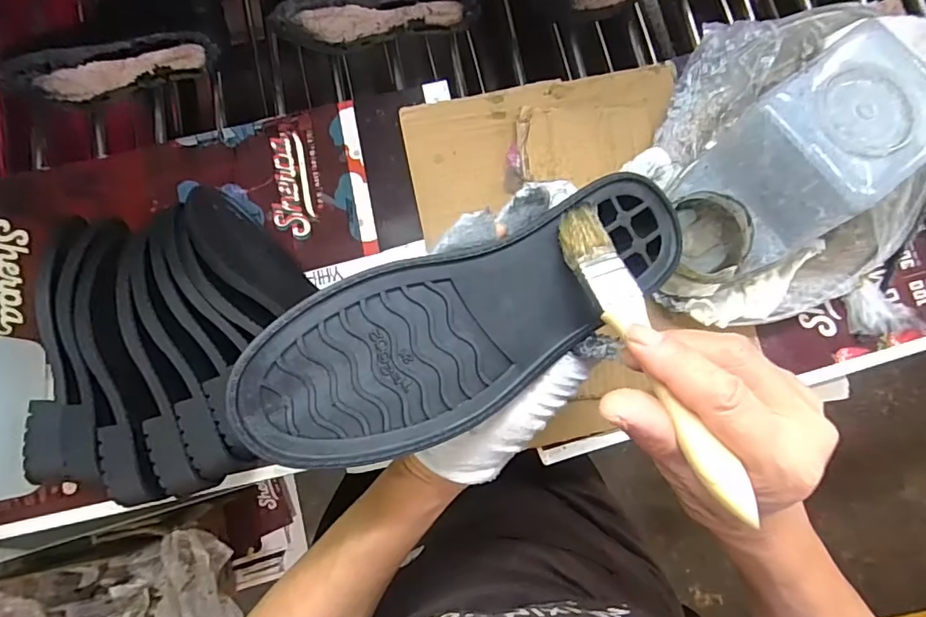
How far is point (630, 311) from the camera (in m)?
0.217
